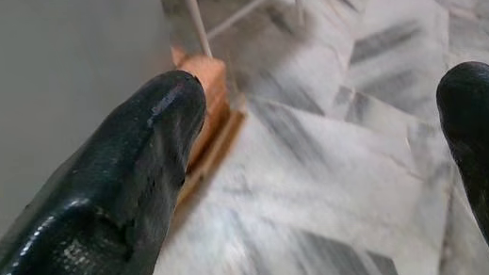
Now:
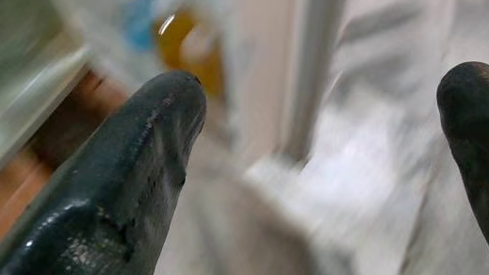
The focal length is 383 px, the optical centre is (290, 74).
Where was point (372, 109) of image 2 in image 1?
[390, 120]
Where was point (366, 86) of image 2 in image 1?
[381, 99]
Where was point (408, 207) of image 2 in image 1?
[436, 209]
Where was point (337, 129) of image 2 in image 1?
[361, 140]
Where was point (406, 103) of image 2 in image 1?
[420, 113]
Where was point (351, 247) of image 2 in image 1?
[391, 249]
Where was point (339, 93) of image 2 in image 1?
[357, 108]
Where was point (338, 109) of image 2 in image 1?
[359, 122]
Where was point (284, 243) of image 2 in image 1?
[326, 252]
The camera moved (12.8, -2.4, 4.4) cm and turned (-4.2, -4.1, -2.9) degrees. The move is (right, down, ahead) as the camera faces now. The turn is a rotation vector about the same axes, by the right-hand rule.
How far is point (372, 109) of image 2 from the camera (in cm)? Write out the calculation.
Same point in image 1: (390, 120)
Lens distortion: small
Corrected for the turn = (390, 120) rotated by (4.2, 4.1, 2.9) degrees = (417, 98)
Shift in x = 417 - 372 = 45 px
Pixels from centre = 417 - 290 = 127 px
Depth = (focal length × move right - pixels from centre × move ahead) / shift = (383 × 12.8 - 127 × 4.4) / 45 = (4902.4 - 558.8) / 45 = 4343.6 / 45 = 96.5 cm
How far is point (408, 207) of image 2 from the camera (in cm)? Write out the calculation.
Same point in image 1: (436, 209)
Lens distortion: small
Corrected for the turn = (436, 209) rotated by (4.2, 4.1, 2.9) degrees = (458, 190)
Shift in x = 458 - 408 = 50 px
Pixels from centre = 458 - 290 = 168 px
Depth = (focal length × move right - pixels from centre × move ahead) / shift = (383 × 12.8 - 168 × 4.4) / 50 = (4902.4 - 739.2) / 50 = 4163.2 / 50 = 83.3 cm
